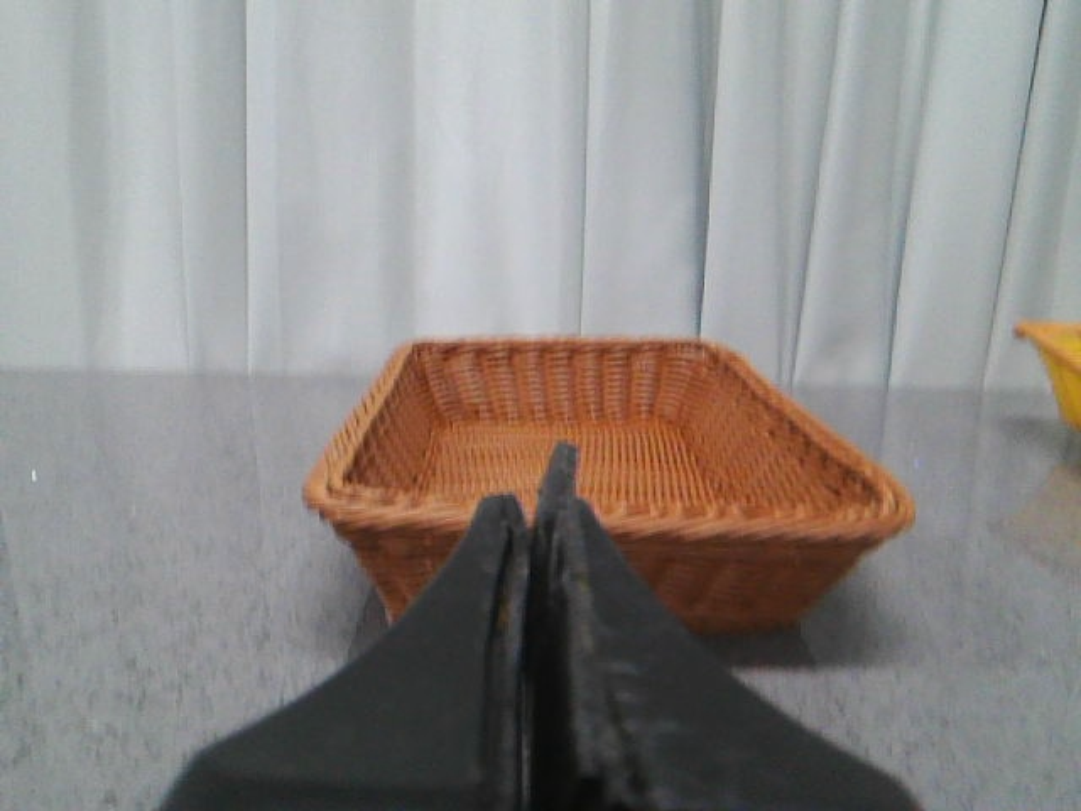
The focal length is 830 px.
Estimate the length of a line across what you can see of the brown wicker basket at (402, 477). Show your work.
Physical size ≈ 24.0 cm
Edge pixels: (316, 466), (908, 496)
Apparent size = sqrt((908 - 316)^2 + (496 - 466)^2) = 593 px
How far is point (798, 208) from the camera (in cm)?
78.2
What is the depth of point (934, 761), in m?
0.278
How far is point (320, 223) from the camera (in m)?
0.768
